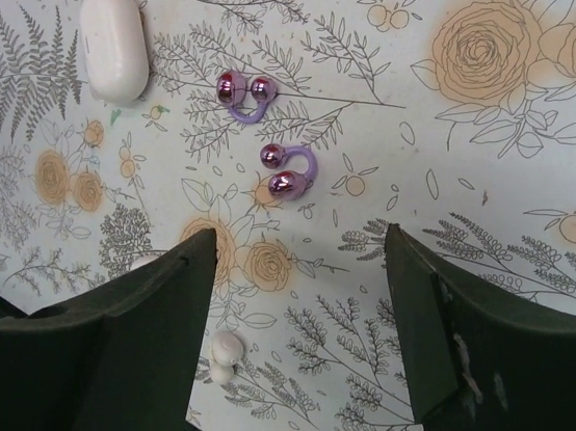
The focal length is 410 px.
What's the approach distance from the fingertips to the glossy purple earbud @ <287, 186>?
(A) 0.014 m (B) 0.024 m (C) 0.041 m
(C) 0.041 m
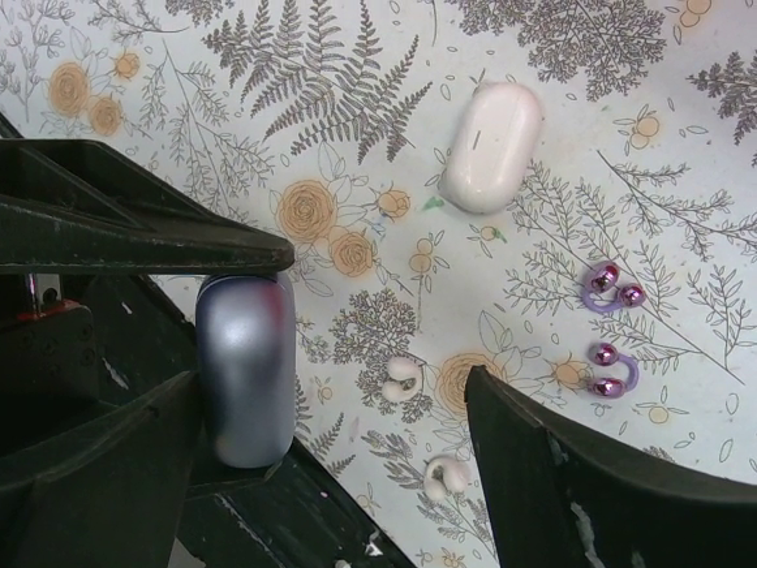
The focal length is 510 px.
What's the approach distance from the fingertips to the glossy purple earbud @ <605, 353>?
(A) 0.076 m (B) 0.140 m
(A) 0.076 m
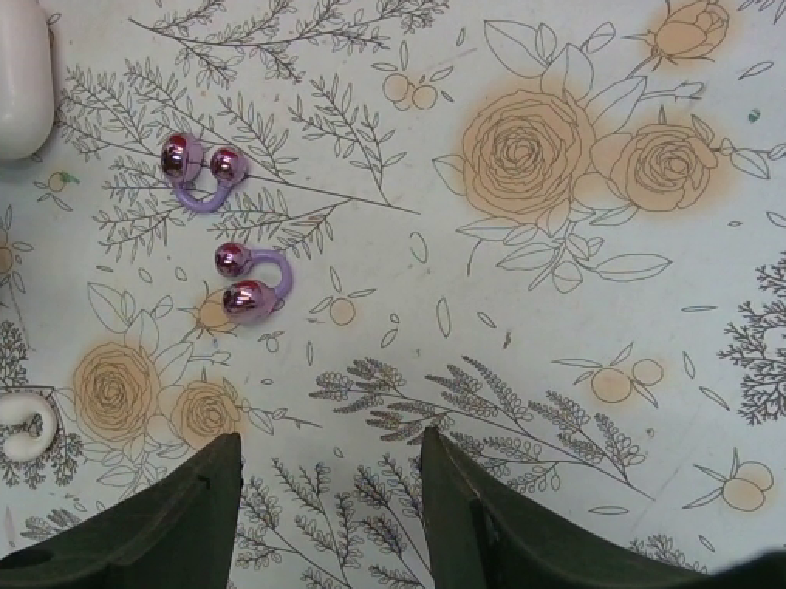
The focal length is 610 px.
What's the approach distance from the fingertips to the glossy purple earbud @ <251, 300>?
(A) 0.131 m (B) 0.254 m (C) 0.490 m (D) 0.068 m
(D) 0.068 m
